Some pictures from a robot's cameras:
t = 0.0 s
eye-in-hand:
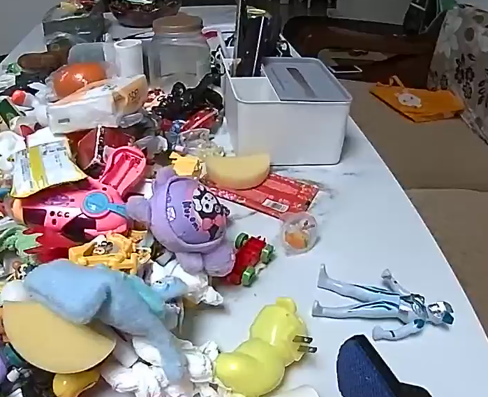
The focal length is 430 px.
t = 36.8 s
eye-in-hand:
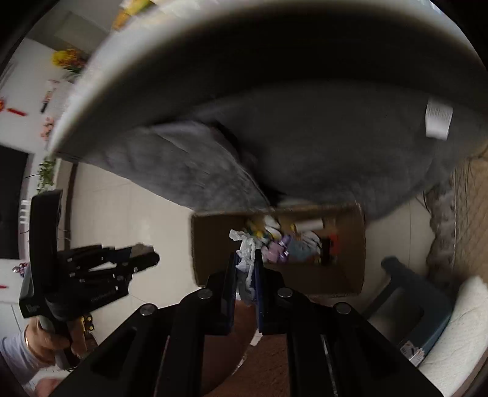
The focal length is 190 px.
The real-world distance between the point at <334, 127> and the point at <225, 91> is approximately 11.2 centimeters.
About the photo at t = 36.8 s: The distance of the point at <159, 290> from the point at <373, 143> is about 114.1 centimeters.
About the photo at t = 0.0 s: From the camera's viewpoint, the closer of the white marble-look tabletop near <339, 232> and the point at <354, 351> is the point at <354, 351>.
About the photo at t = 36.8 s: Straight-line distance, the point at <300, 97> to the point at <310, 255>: 61.9 centimeters.
